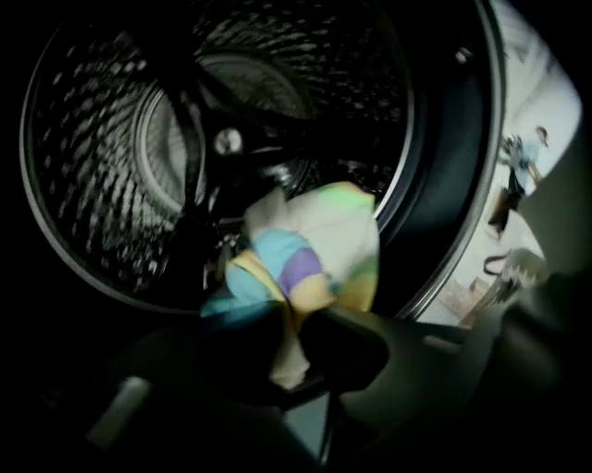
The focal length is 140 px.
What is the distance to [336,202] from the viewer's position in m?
0.151

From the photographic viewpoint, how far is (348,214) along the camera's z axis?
0.476ft

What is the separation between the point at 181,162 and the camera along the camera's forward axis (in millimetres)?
292

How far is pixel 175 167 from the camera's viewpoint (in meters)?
0.291

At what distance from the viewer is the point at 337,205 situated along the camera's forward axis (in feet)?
0.492

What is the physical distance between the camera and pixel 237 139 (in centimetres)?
34.8

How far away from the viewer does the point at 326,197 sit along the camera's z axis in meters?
0.155

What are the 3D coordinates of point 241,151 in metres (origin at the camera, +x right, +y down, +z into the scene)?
(-0.150, -0.247, 0.369)

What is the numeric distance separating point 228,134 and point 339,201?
1.291ft

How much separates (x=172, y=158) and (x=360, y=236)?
0.460 m

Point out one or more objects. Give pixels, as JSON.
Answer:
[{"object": "multicoloured cloth", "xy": [310, 255]}]

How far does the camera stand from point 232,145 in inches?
13.90

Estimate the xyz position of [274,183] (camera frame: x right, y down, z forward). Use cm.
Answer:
(-6.0, -17.0, 44.6)
